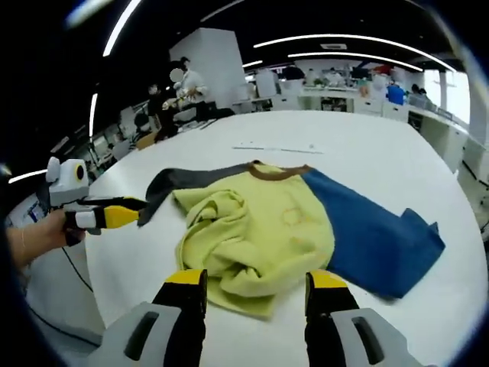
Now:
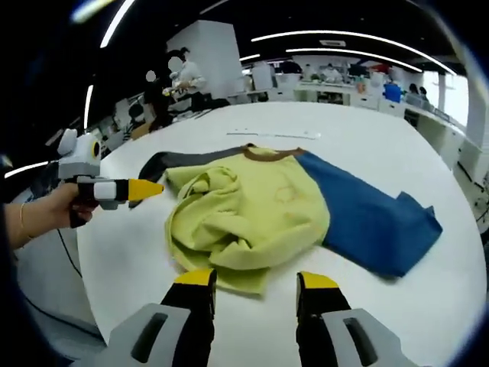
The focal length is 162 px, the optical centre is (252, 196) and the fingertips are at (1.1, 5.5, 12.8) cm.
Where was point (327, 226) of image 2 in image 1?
[332, 250]
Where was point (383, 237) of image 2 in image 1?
[386, 258]
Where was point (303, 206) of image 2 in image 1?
[309, 229]
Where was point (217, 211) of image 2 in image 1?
[226, 239]
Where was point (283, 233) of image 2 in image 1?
[289, 262]
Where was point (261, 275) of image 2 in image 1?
[269, 301]
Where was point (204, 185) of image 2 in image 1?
[212, 212]
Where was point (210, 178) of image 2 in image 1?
[218, 205]
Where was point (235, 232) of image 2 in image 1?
[244, 261]
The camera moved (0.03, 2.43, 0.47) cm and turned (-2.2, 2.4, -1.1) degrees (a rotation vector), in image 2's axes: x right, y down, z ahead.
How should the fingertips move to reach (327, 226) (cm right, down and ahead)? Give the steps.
In image 1: (332, 250)
Lens distortion: too large to triangulate
Depth ~ 16.5 cm
Right of the camera ~ 8.3 cm
Down from the camera ~ 3.3 cm
From the fingertips = (right, down, depth) - fingertips = (8.3, 3.3, 16.5) - (1.1, 5.5, 12.8) = (7.2, -2.2, 3.7) cm
Would closing now pinch that exact spot? no
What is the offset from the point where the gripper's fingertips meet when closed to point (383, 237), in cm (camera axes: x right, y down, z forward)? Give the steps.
In image 1: (386, 258)
Lens distortion: too large to triangulate
Depth ~ 13.6 cm
Right of the camera ~ 14.8 cm
Down from the camera ~ 4.6 cm
From the fingertips = (right, down, depth) - fingertips = (14.8, 4.6, 13.6) - (1.1, 5.5, 12.8) = (13.7, -0.9, 0.8) cm
Would closing now pinch that exact spot? no
